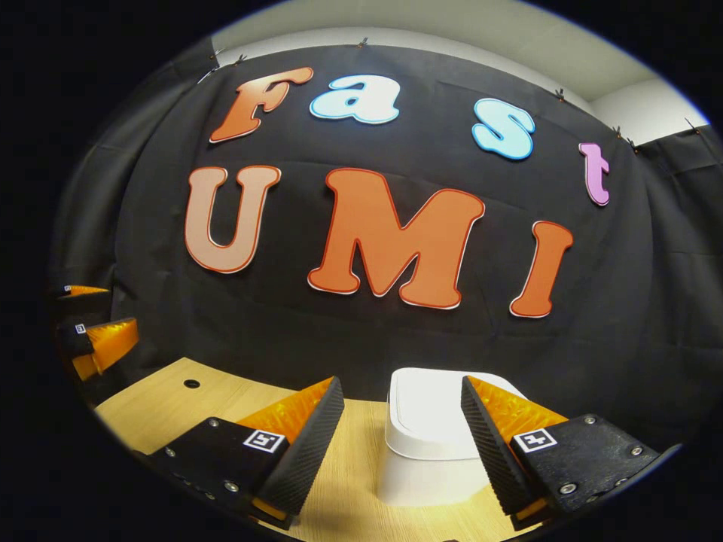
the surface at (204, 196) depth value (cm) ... 48
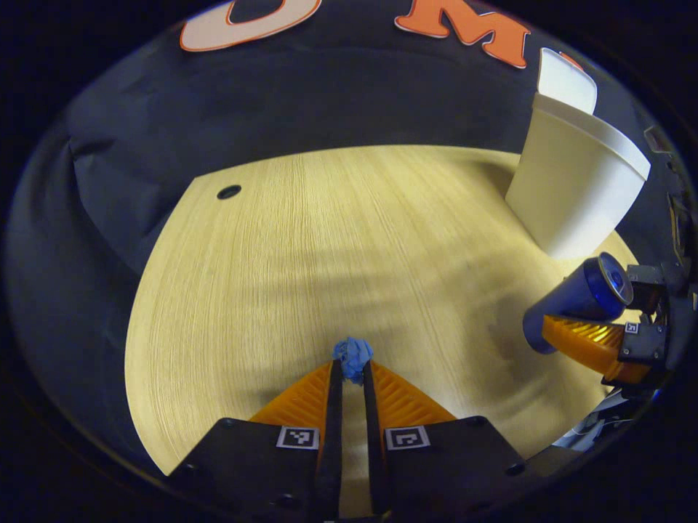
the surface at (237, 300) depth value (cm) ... 22
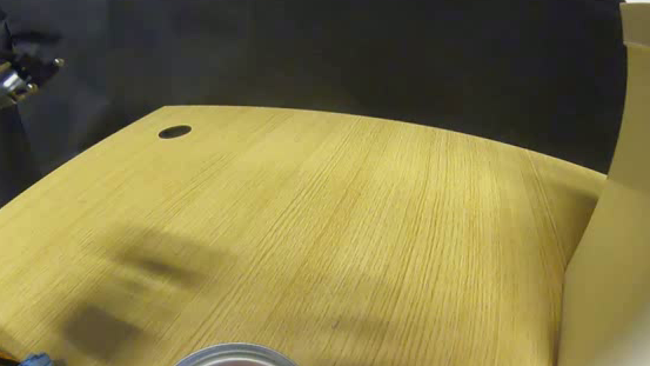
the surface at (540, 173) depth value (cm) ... 43
